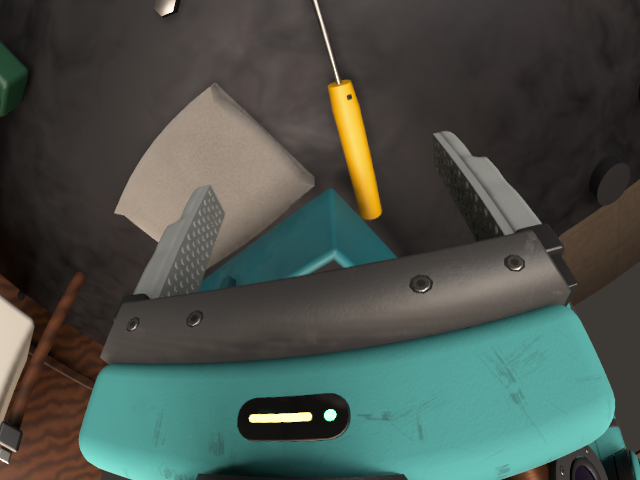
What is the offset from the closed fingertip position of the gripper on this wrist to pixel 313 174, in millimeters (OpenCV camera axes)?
(-8, -41, 195)

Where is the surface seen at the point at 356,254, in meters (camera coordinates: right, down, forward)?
(0.033, 0.013, 0.284)

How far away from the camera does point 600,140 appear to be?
295mm

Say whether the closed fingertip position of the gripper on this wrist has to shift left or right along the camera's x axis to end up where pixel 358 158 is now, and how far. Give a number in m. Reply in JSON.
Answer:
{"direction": "right", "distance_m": 0.038}

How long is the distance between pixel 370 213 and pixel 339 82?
0.487ft

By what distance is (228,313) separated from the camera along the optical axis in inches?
2.61

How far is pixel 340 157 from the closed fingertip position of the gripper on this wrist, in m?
0.192

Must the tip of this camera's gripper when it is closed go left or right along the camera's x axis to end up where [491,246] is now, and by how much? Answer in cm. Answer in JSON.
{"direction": "right", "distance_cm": 3.6}

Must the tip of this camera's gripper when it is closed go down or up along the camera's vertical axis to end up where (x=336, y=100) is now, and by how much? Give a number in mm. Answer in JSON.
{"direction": "up", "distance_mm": 95}

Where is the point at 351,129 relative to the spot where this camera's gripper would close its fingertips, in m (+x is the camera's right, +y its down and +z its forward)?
(0.029, -0.072, 0.134)

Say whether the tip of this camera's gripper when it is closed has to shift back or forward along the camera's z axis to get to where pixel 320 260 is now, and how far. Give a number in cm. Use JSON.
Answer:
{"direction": "forward", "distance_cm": 11.3}

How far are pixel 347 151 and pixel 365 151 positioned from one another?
0.71 inches

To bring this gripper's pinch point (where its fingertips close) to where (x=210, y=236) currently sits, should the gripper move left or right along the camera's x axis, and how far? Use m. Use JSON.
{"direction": "left", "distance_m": 0.052}

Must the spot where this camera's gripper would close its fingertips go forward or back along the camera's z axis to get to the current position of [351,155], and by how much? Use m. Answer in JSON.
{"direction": "forward", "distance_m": 0.154}

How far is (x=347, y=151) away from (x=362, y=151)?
0.015m

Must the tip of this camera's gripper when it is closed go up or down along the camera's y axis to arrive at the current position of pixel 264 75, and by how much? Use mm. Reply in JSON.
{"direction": "up", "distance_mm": 125}

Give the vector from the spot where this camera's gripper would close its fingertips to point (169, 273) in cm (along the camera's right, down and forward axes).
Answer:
(-5.6, 4.4, -4.3)

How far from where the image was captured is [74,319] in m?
0.563

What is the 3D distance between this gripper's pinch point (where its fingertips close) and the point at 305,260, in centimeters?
13.5

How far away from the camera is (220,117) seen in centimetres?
27.9
